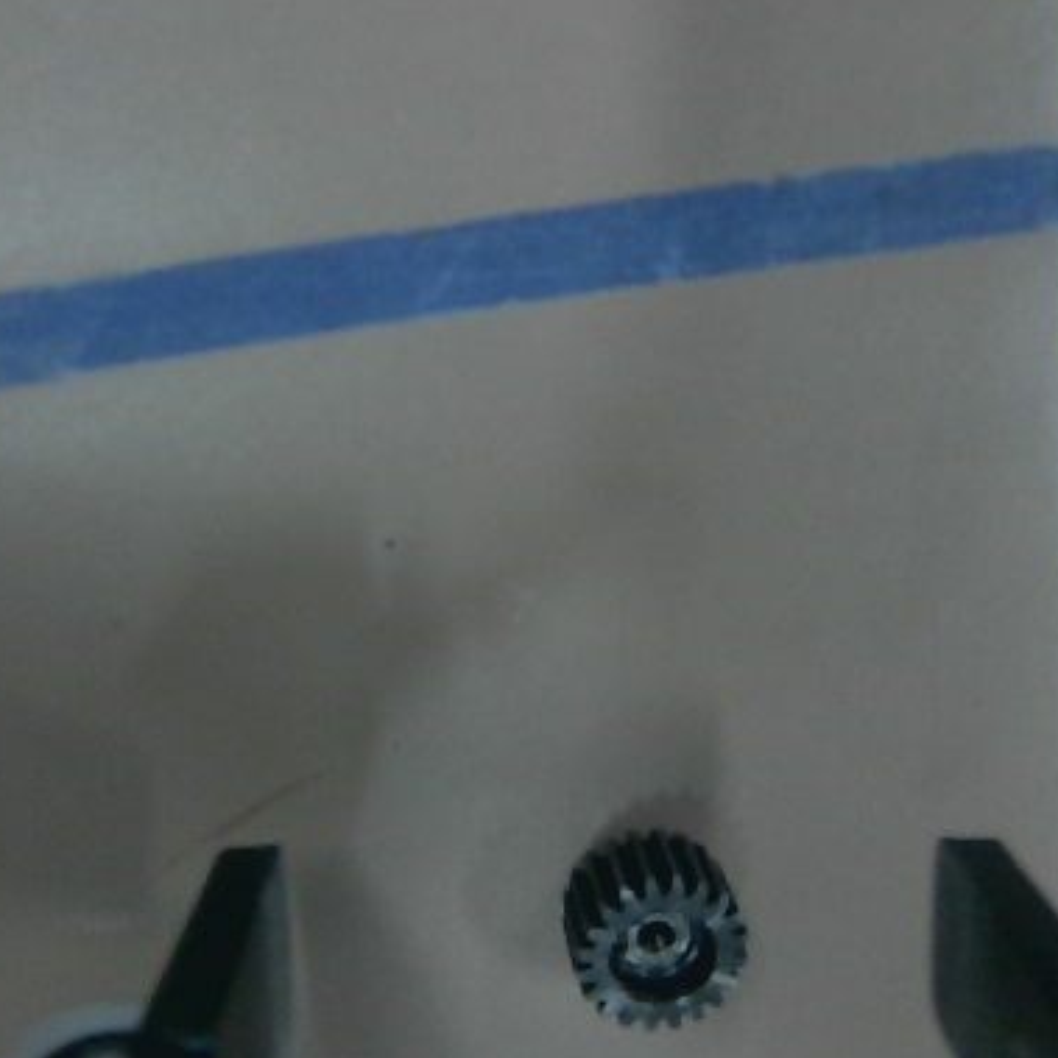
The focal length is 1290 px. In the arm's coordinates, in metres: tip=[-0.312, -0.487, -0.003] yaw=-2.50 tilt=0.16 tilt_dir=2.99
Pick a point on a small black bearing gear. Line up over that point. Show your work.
Small black bearing gear: pixel (657, 933)
Spot straight below the gripper: (604, 890)
Offset right in the image: about 0.006 m
Offset up in the image: about -0.007 m
Image right, in the arm's axes = (cos(yaw), sin(yaw)) = (cos(-2.50), sin(-2.50)) = (-0.801, -0.598)
Image up, in the arm's axes = (-sin(yaw), cos(yaw)) = (0.598, -0.801)
Move = offset right * image right + offset up * image up = 0.006 * (-0.801, -0.598) + (-0.007) * (0.598, -0.801) = (-0.009, 0.002) m
New position = tip + move = (-0.312, -0.487) + (-0.009, 0.002) = (-0.321, -0.485) m
Length of the move = sqrt((-0.009)^2 + 0.002^2) = 0.009 m
Lined up already (within 0.02 m)? 0.009 < 0.02, so yes
